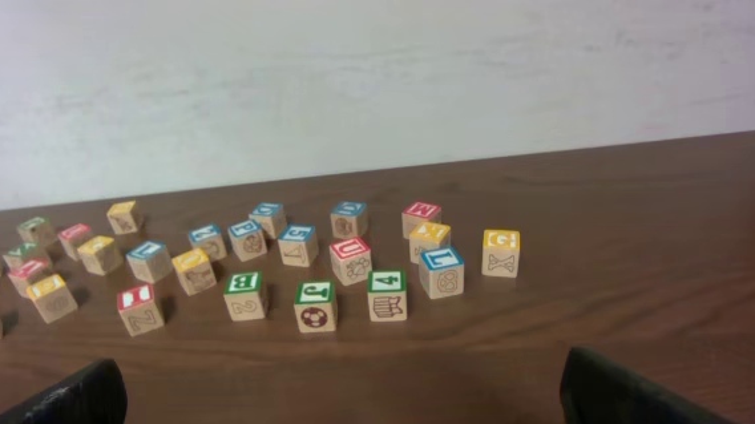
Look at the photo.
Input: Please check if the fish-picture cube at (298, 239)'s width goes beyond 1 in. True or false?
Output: true
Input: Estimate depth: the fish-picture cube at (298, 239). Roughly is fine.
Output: Relative to the camera, the fish-picture cube at (298, 239) sits at a depth of 17 in.
